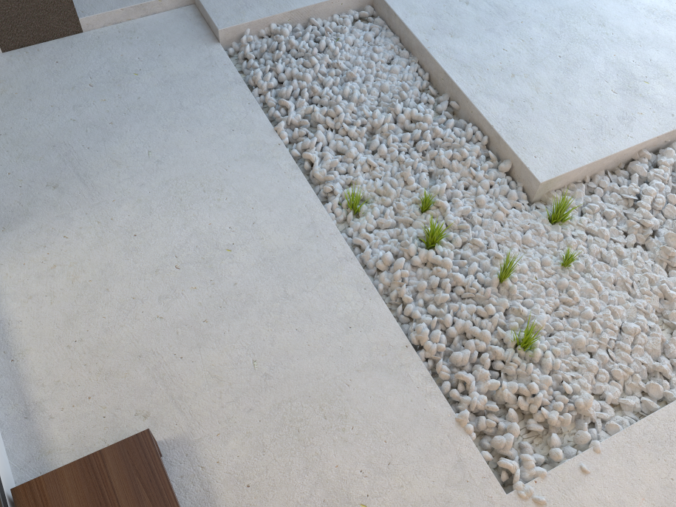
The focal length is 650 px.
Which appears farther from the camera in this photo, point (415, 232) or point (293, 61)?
point (293, 61)

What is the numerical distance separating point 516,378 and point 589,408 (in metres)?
0.22

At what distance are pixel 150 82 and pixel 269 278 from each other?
39.7 inches

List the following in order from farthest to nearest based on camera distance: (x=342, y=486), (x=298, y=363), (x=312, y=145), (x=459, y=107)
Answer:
(x=459, y=107)
(x=312, y=145)
(x=298, y=363)
(x=342, y=486)

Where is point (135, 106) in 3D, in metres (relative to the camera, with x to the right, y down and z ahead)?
(-0.75, -0.54, 2.48)

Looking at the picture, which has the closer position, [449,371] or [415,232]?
[449,371]

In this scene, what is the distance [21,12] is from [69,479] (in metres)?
1.81

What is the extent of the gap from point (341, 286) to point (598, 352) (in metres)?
0.82

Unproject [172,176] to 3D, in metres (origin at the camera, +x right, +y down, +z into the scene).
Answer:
(-0.57, -0.26, 2.29)

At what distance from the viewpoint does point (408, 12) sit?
279cm

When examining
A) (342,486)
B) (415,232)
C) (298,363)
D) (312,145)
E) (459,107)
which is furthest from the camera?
(459,107)

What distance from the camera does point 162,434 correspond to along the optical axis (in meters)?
1.75

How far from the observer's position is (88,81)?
2.54 meters

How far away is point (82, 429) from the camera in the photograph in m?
1.75

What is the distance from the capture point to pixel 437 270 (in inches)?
82.7

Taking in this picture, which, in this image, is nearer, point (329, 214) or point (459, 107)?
point (329, 214)

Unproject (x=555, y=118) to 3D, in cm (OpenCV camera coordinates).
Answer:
(81, -50, 247)

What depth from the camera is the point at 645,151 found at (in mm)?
2451

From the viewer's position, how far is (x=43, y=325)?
1.93m

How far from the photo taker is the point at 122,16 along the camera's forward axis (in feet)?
8.98

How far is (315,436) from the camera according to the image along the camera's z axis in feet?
5.81

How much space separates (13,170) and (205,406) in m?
1.12

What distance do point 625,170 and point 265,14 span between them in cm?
154
